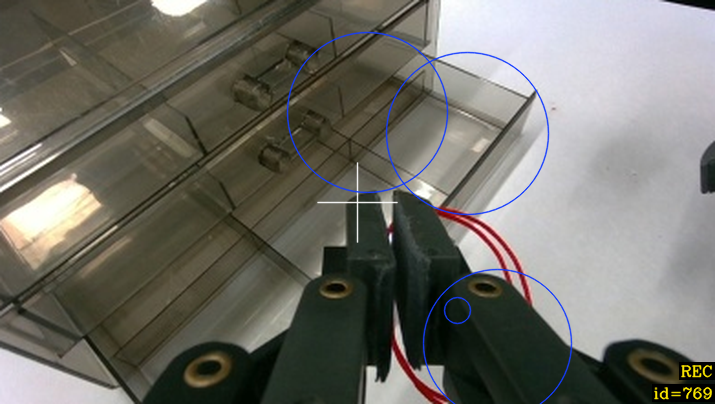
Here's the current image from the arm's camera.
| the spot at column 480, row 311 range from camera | 6.4 cm |
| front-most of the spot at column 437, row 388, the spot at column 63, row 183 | The spot at column 63, row 183 |
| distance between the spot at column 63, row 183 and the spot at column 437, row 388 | 14.9 cm |
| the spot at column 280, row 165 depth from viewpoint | 16.5 cm |
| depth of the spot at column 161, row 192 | 13.7 cm |
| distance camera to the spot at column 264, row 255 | 20.1 cm |
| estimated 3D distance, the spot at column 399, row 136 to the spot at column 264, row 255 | 10.9 cm |
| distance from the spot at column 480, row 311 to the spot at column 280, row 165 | 11.8 cm |
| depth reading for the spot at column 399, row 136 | 24.5 cm |
